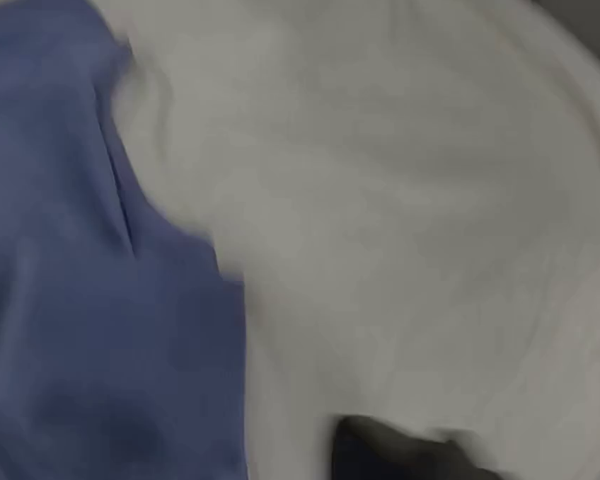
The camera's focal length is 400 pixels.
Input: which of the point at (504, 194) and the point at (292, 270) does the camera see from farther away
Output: the point at (504, 194)
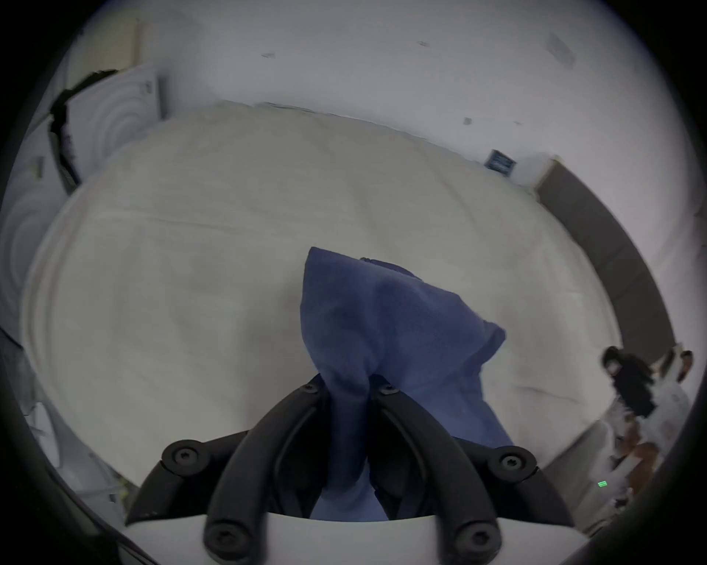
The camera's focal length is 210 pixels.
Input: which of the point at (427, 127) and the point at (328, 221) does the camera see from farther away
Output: the point at (427, 127)
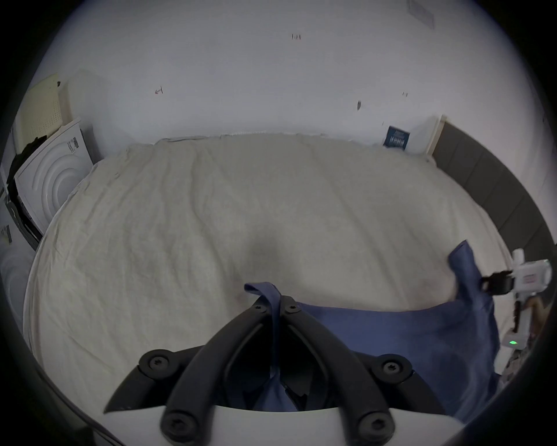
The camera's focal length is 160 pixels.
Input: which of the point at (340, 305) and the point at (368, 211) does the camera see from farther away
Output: the point at (368, 211)
